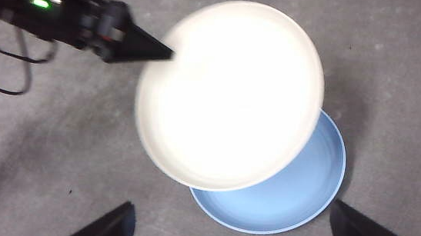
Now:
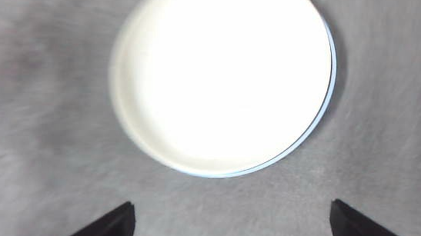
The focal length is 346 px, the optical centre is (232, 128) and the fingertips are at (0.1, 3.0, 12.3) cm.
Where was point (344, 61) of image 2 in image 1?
[351, 163]
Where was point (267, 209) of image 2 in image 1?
out of view
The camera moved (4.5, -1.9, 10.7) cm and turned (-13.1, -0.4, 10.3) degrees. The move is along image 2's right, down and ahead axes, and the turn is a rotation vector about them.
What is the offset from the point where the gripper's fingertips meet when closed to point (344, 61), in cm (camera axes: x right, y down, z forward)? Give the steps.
Same point in image 1: (351, 163)
Lens distortion: small
With the camera's turn undone = (351, 163) rotated by (13.1, 0.4, -10.3) degrees = (352, 61)
Disparity in x = 352 − 344 = 8 px, too small to triangulate
Depth by eye ≈ 32.4 cm
Right of the camera = (x − centre x) × depth / focal length = (344 − 232) × 32.4 / 346 = 10.5 cm
Down from the camera = (y − centre y) × depth / focal length = (61 − 128) × 32.4 / 346 = -6.3 cm
Offset = (right, down, depth) − fingertips = (10.5, -6.3, 32.4) − (0.1, 3.0, 12.3) = (10.4, -9.3, 20.1) cm
Between the fingers? no
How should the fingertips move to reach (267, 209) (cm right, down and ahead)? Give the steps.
Same point in image 1: out of view, so can't triangulate
Depth by eye ≈ 30.1 cm
Right of the camera = (x − centre x) × depth / focal length = (267 − 232) × 30.1 / 346 = 3.0 cm
Down from the camera = (y − centre y) × depth / focal length = (209 − 128) × 30.1 / 346 = 7.0 cm
Offset = (right, down, depth) − fingertips = (3.0, 7.0, 30.1) − (0.1, 3.0, 12.3) = (2.9, 4.0, 17.8) cm
Between the fingers? no
